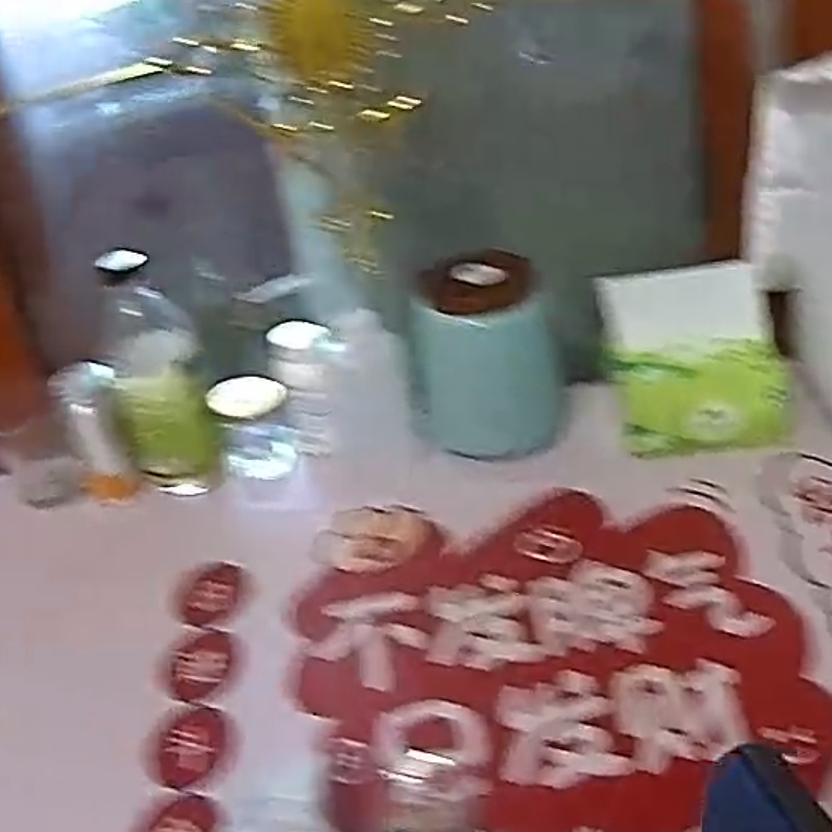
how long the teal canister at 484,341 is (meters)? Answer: I'd guess 0.156 meters.
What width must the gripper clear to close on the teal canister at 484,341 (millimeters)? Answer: About 104 millimeters.
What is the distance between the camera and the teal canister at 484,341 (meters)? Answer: It's about 0.644 meters away.
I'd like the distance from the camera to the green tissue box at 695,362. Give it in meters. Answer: Roughly 0.643 meters from the viewpoint.
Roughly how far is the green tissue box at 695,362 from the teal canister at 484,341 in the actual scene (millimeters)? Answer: Roughly 159 millimeters.
